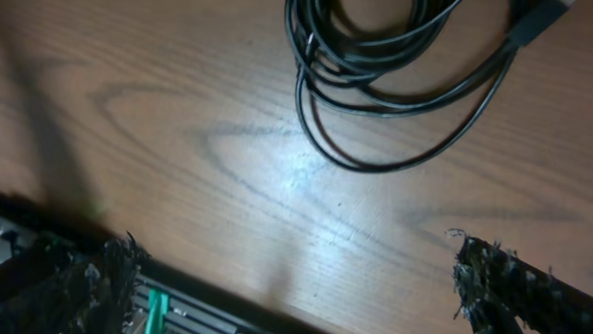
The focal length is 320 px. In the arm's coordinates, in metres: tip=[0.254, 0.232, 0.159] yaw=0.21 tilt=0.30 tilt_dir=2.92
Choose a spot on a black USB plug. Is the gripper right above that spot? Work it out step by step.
Black USB plug: at (553, 6)
Where the gripper would land: (348, 134)
Gap right in the picture ≈ 0.108 m
Gap up in the picture ≈ 0.086 m
Picture right, in the arm's axes = (cos(yaw), sin(yaw)) = (cos(0.21), sin(0.21)) = (0.978, 0.208)
Picture up, in the arm's axes = (-sin(yaw), cos(yaw)) = (-0.208, 0.978)
Move = gap right * picture right + gap up * picture up = 0.108 * (0.978, 0.208) + 0.086 * (-0.208, 0.978) = (0.088, 0.107) m
Goal = tip + move = (0.254, 0.232) + (0.088, 0.107) = (0.342, 0.339) m
Length of the move = sqrt(0.088^2 + 0.107^2) = 0.139 m
Lined up (within 0.02 m)? 0.139 >= 0.02, so no
